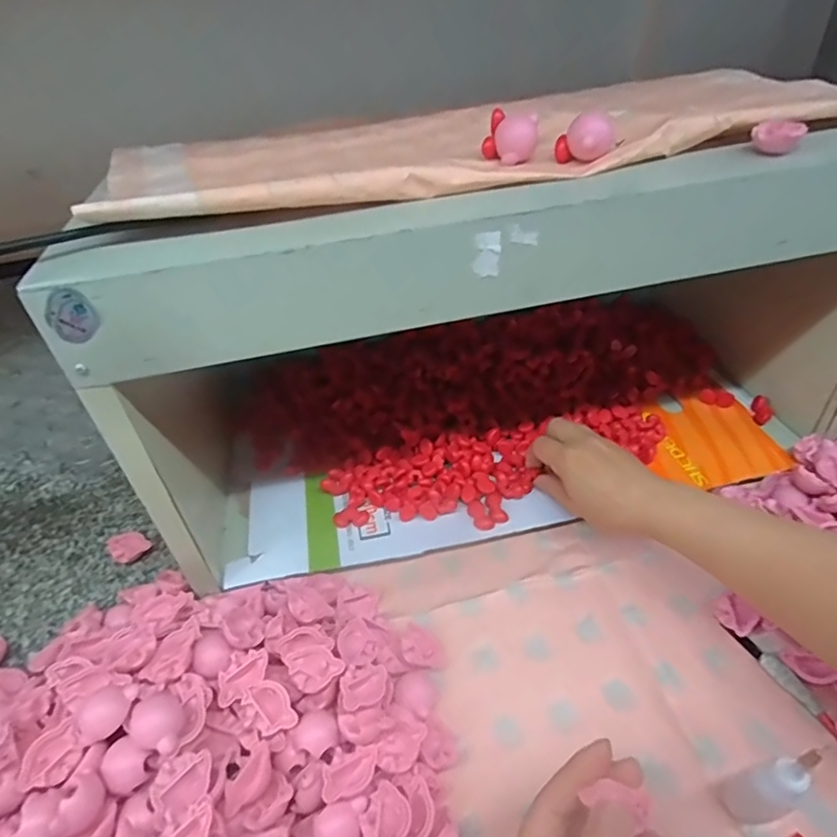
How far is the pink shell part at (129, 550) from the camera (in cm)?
49.6
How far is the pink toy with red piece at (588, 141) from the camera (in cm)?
35.9
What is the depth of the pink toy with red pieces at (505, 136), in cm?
37.0
